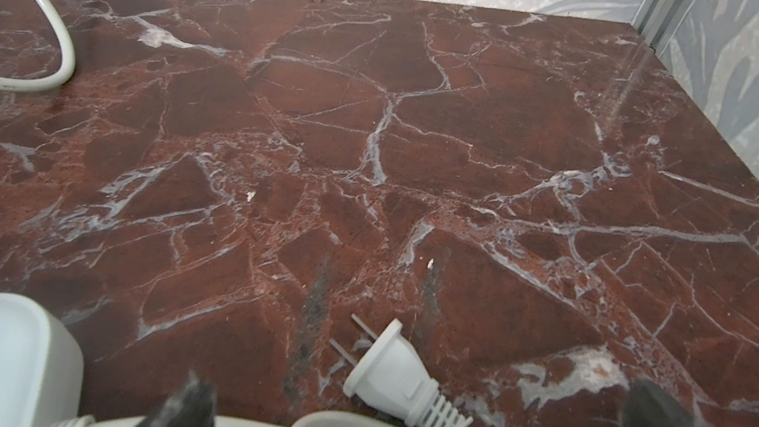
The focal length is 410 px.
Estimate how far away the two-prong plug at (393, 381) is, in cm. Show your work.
True size ≈ 2.5 cm
Edge pixels: (365, 402), (421, 362)
Size in the image = √((421 - 365)² + (402 - 362)²) = 69 px
Distance from the camera = focal length × true size / size in the image = 410 × 2.5 / 69 = 14.9 cm
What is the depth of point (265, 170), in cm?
23.5
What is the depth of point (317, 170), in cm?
24.0
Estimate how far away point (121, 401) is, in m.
0.152
